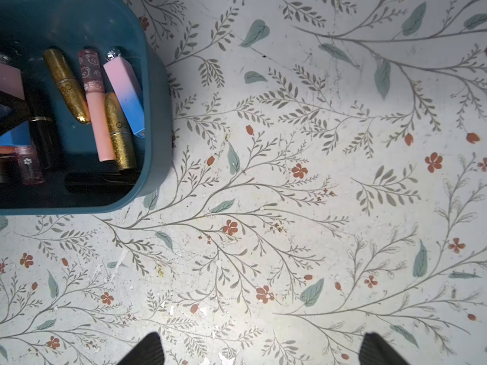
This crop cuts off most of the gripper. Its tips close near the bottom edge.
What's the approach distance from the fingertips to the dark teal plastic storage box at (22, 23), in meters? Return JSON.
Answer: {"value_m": 0.202}
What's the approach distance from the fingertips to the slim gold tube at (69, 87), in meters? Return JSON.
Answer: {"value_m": 0.207}
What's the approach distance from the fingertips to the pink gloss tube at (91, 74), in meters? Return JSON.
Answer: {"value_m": 0.209}
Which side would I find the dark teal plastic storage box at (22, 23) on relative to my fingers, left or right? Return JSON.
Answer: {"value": "left"}
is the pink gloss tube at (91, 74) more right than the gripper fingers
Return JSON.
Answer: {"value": false}
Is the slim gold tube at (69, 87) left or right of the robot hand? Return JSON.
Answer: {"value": "left"}
